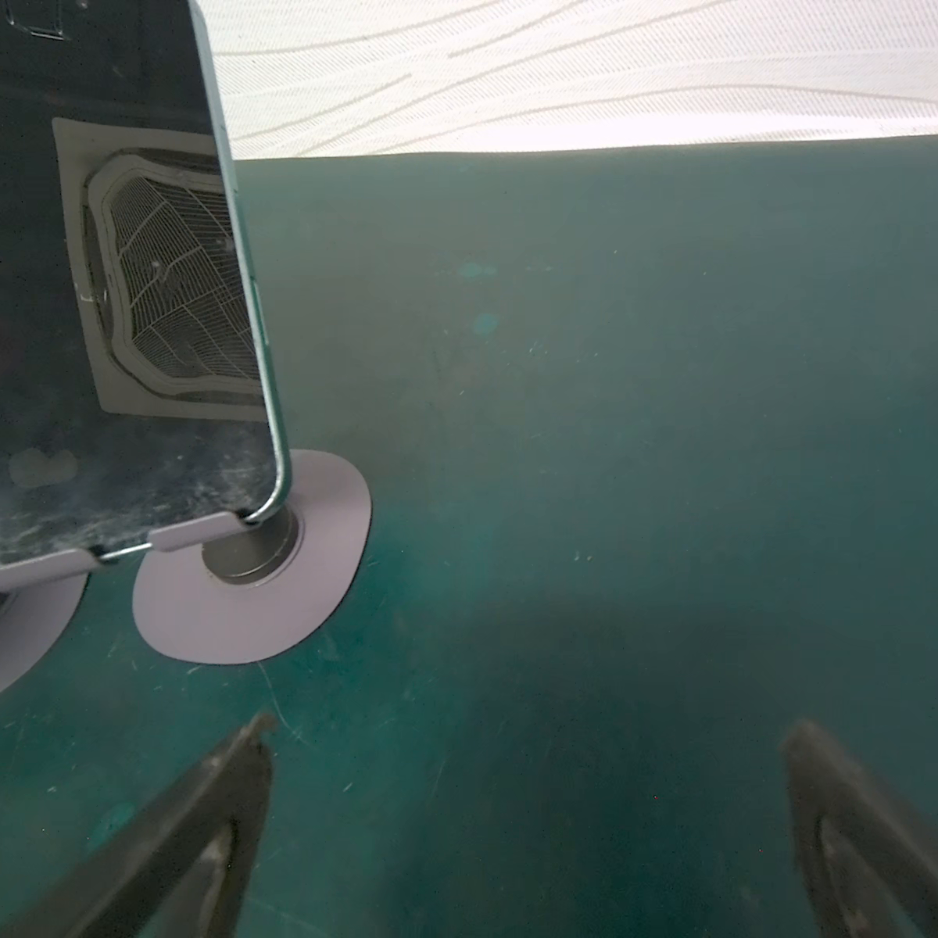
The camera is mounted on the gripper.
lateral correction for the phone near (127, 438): Left
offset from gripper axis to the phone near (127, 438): Left 9.6 centimetres; up 3.2 centimetres
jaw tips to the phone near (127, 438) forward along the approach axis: 5.6 centimetres
